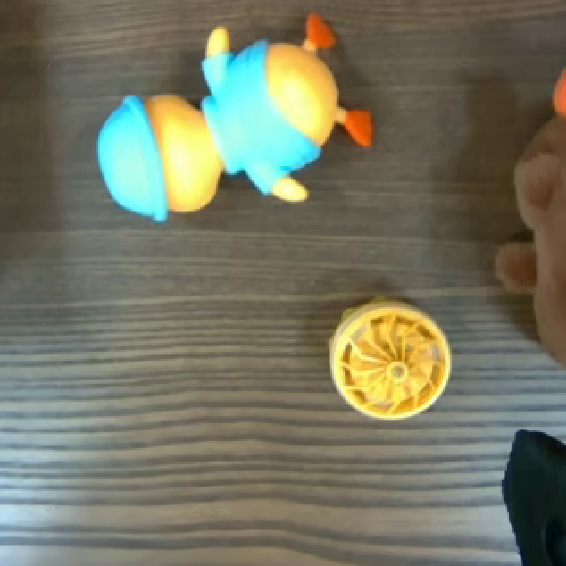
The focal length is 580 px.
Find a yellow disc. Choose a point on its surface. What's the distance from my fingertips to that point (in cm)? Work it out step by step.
Where the fingertips would meet: at (222, 455), depth ≈ 9.5 cm
Yellow disc: at (390, 341), depth ≈ 24.7 cm
Forward = object depth - fingertip depth = 24.7 - 9.5 = 15.2 cm
Right of the fingertips ≈ 7.1 cm
Down from the fingertips ≈ 0.8 cm
Distance = sqrt(forward^2 + right^2 + down^2) = sqrt(15.2^2 + 7.1^2 + 0.8^2) = 16.8 cm
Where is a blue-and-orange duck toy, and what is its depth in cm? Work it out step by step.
Position in the image: (258, 129)
Opposite edges: (101, 136), (338, 103)
Apparent size = sqrt((338 - 101)^2 + (136 - 103)^2) = 239 px
True size ≈ 9.7 cm
Depth = focal length * true size / apparent size = 580 * 9.7 / 239 = 23.5 cm
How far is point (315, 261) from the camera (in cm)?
27.2
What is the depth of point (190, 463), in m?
0.285
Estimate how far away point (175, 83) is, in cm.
27.2
